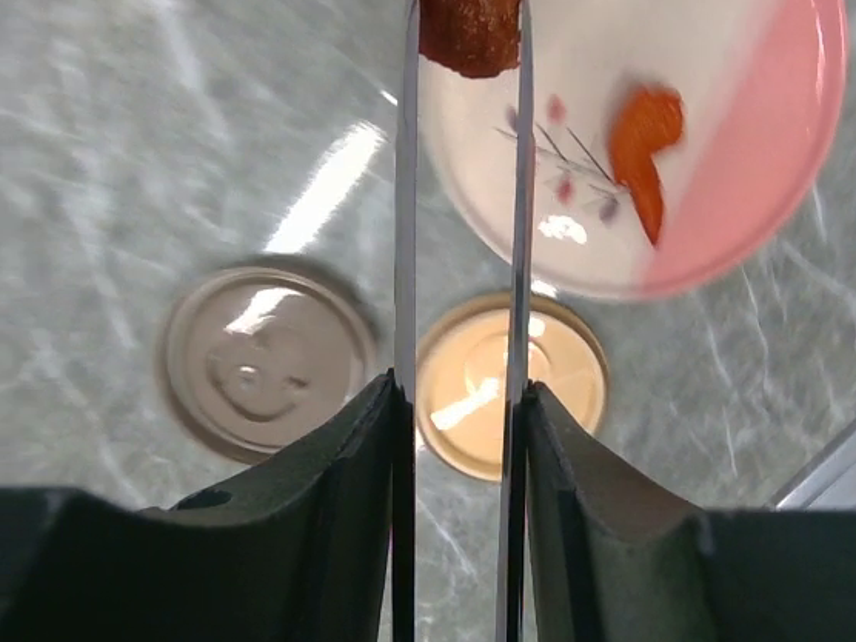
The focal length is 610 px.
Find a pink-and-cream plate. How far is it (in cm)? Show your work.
Pixel: (732, 26)
Edge pixels: (536, 123), (836, 123)
Span in pixels = 836 - 536 = 300 px
Actual span ~ 15.3 cm
Distance from the camera = focal length * actual span / span in pixels = 610 * 15.3 / 300 = 31.1 cm
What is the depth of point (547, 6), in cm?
28.3
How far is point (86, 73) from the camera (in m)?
0.286
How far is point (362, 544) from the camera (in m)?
0.098
